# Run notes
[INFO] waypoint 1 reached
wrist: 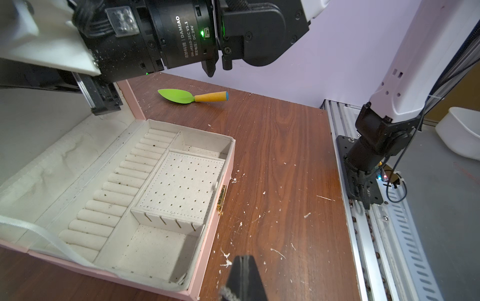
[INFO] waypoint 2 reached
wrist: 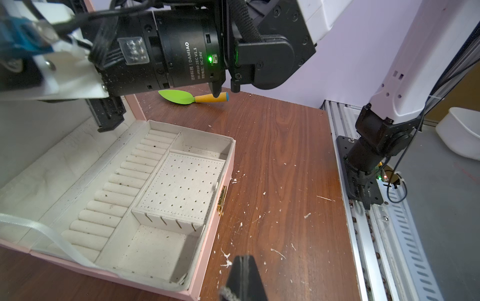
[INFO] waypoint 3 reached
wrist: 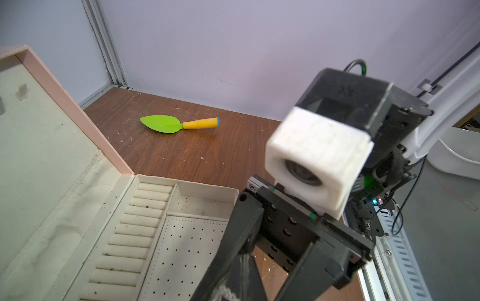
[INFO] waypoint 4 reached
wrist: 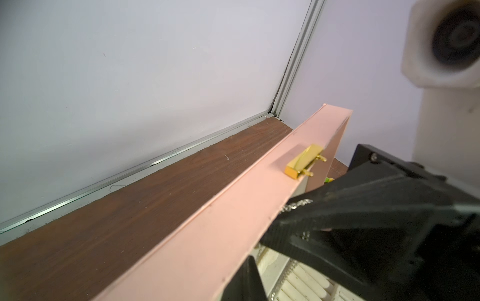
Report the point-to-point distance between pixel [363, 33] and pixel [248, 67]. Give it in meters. The distance is about 0.31 m.
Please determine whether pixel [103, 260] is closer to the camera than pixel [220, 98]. Yes
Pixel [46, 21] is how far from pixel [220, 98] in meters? About 0.30 m.
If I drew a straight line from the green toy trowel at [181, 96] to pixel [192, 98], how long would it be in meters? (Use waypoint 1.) About 0.04 m.
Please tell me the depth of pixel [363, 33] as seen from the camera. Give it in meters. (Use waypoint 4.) The camera is 0.44 m from pixel [363, 33].
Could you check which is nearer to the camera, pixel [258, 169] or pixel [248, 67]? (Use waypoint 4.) Pretty sure it's pixel [258, 169].
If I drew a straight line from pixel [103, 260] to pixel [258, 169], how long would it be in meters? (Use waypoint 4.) ~0.29 m
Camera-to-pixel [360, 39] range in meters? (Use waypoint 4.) 0.44 m, roughly.
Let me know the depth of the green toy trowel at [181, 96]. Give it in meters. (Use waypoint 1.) Roughly 0.53 m.
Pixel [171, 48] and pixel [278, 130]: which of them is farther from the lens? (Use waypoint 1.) Pixel [278, 130], it's more distant.
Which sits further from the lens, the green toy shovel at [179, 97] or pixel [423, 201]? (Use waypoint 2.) That would be the green toy shovel at [179, 97].
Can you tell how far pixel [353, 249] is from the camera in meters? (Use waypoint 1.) I'd say 0.29 m.
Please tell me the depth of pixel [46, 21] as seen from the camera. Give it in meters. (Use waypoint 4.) Looks like 0.19 m.
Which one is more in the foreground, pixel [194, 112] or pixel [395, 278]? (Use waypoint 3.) Pixel [395, 278] is nearer.
